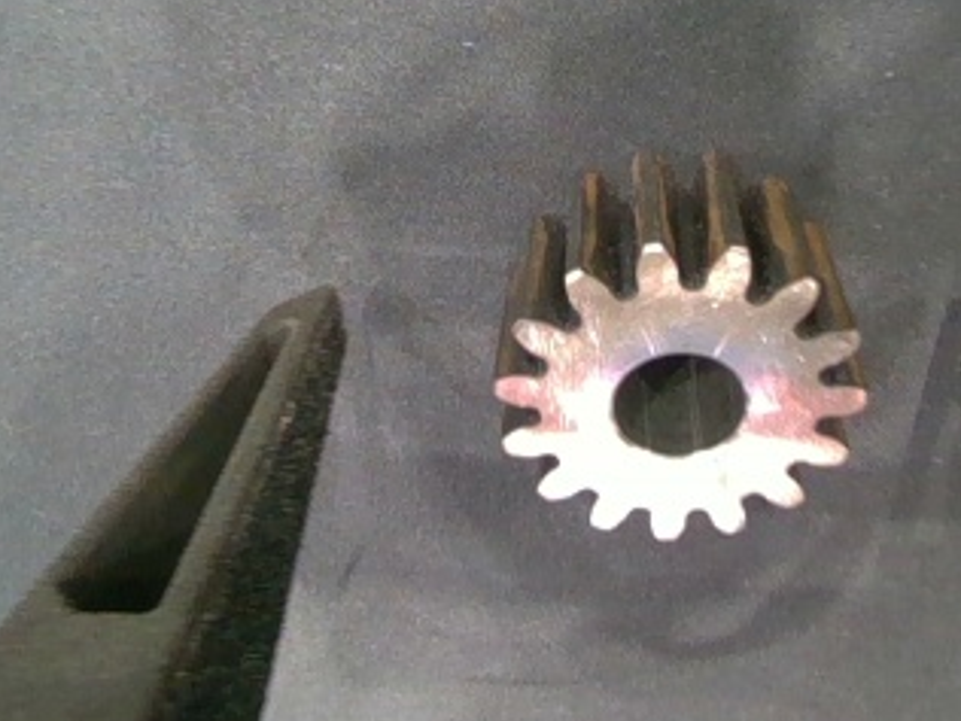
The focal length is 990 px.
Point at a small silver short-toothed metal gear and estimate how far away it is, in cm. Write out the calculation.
Location: (697, 299)
Endpoints: (500, 365), (853, 326)
Size in pixels = sqrt((853 - 500)**2 + (365 - 326)**2) = 355 px
Physical size ~ 4.0 cm
Depth = focal length * physical size / size in pixels = 990 * 4.0 / 355 = 11.2 cm
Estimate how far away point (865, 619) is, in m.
0.171
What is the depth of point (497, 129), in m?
0.121
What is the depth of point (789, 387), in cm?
11.2
